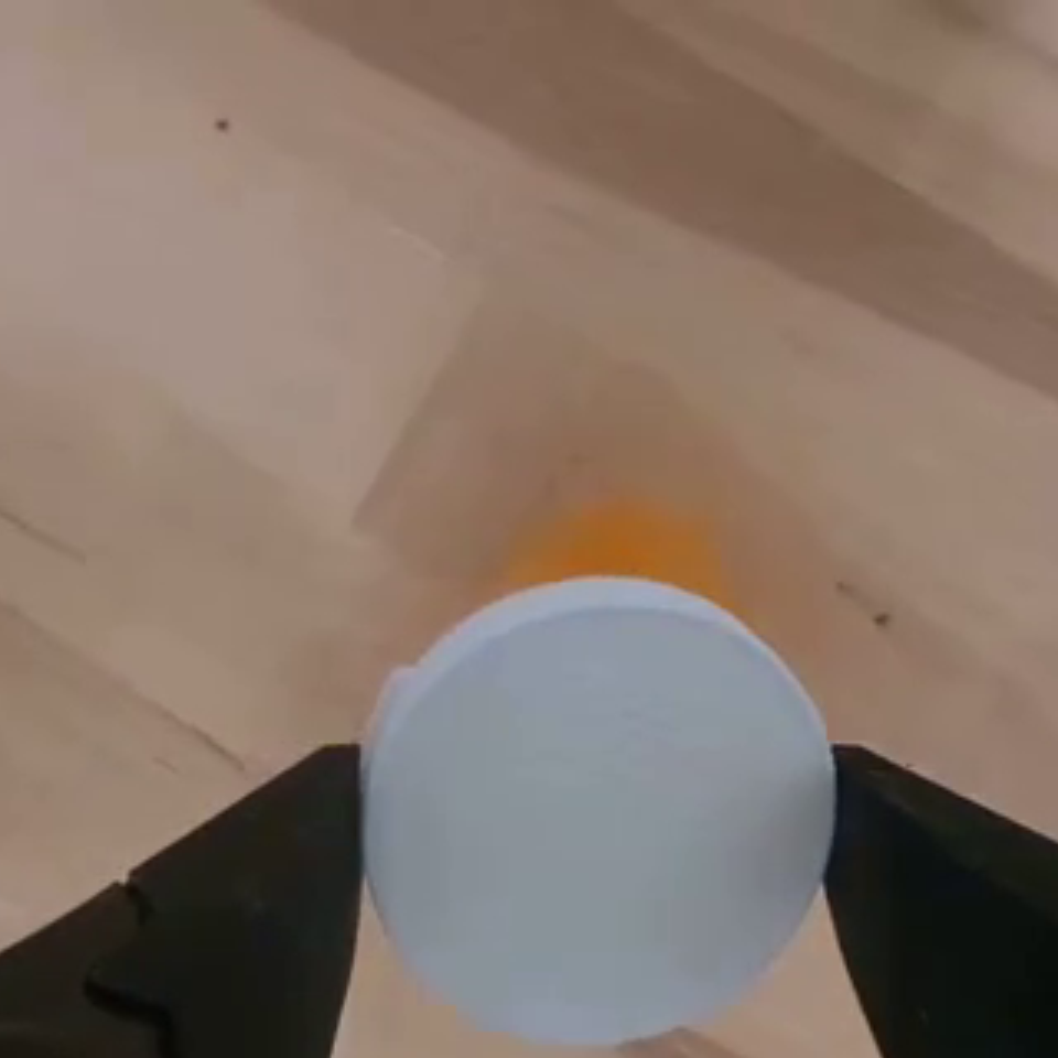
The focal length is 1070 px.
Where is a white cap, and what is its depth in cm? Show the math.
Pixel: (593, 755)
Endpoints: (600, 580), (600, 1043)
Size in pixels = 1043 - 580 = 463 px
True size ~ 4.5 cm
Distance from the camera = focal length * true size / size in pixels = 1070 * 4.5 / 463 = 10.4 cm
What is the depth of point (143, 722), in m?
0.19
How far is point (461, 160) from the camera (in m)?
0.17
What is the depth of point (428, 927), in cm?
10.1
